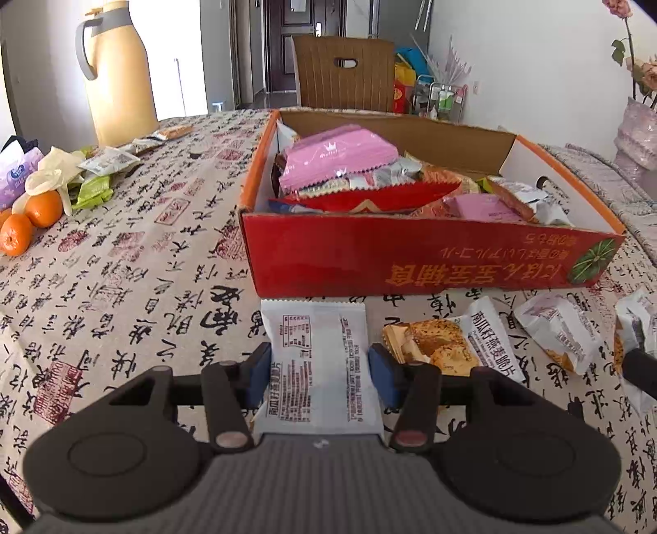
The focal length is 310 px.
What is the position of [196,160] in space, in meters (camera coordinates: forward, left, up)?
(0.376, 0.175, 0.158)

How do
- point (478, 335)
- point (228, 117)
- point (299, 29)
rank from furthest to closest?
point (299, 29) > point (228, 117) > point (478, 335)

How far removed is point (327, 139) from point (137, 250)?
0.19 meters

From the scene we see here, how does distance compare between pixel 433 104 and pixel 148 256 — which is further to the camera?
pixel 433 104

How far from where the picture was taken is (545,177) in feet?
0.92

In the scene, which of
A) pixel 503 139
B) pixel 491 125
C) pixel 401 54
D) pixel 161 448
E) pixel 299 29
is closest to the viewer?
pixel 161 448

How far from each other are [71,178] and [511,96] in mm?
1641

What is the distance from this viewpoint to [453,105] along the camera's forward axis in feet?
5.42

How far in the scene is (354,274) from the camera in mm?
188

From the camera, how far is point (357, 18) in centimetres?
313.2

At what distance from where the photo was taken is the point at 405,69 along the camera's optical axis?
2.03 meters

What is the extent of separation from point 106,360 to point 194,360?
68mm

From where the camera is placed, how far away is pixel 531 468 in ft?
0.14

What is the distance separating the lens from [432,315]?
197mm

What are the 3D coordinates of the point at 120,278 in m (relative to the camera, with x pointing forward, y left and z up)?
(0.213, 0.166, -0.003)

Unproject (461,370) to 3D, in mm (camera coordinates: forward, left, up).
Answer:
(153, -77, -53)

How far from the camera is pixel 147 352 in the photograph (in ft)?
0.55

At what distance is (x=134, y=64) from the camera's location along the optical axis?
0.38 metres

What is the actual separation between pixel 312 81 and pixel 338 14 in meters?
3.71

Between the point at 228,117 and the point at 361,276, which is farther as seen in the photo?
the point at 228,117

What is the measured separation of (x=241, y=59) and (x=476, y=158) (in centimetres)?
373.9

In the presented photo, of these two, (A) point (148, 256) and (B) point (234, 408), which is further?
(A) point (148, 256)

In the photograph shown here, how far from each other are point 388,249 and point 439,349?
6.5 centimetres
